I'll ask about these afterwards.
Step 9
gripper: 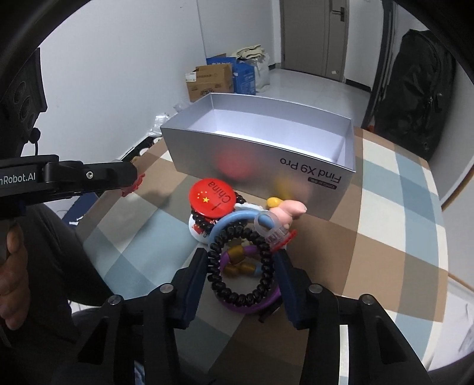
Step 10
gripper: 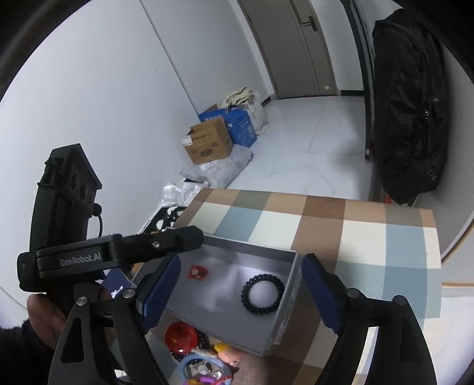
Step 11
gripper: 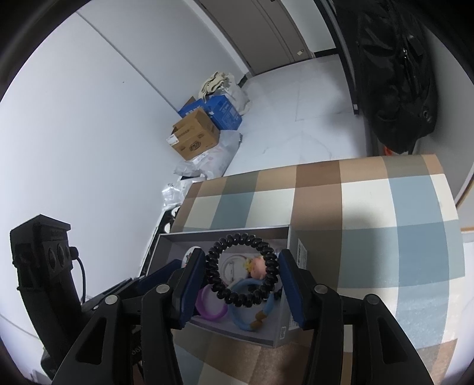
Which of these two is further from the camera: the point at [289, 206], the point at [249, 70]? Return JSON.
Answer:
{"value": "point at [249, 70]"}
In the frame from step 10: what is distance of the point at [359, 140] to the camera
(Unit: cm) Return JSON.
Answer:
{"value_cm": 99.6}
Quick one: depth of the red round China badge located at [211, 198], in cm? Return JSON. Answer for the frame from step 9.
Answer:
{"value_cm": 15.7}
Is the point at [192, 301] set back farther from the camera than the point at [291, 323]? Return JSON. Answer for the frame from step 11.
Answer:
{"value": false}
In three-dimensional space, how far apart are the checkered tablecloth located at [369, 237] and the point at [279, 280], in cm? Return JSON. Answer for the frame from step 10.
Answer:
{"value_cm": 12.9}
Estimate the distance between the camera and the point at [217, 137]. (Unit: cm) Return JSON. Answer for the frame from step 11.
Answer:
{"value_cm": 106.7}
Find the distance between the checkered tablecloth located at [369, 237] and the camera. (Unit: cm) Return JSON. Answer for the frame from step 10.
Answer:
{"value_cm": 18.9}
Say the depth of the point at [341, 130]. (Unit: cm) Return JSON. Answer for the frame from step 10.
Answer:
{"value_cm": 115.4}
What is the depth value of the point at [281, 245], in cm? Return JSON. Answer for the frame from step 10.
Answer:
{"value_cm": 23.5}
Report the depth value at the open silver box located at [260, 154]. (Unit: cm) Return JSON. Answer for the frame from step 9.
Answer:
{"value_cm": 13.5}
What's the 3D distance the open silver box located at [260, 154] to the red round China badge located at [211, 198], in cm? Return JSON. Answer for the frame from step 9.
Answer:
{"value_cm": 5.7}
